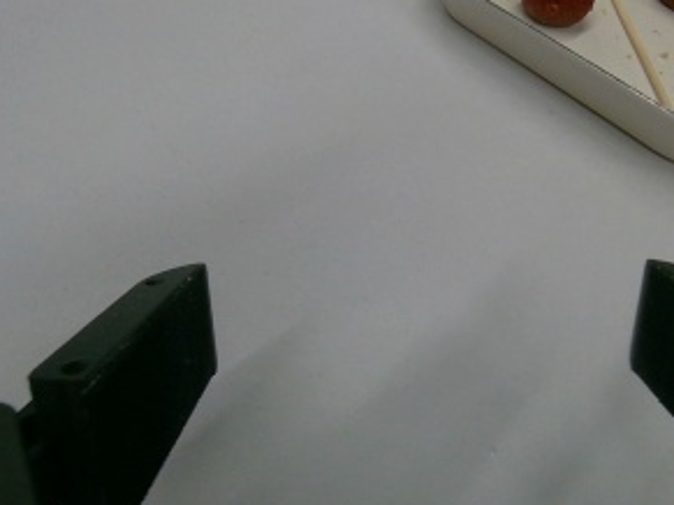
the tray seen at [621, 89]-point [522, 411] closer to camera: Point [522, 411]
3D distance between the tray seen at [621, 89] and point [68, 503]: 17.6 centimetres
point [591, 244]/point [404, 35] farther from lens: Point [404, 35]
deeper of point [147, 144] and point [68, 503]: Point [147, 144]
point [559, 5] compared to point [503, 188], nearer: Point [503, 188]
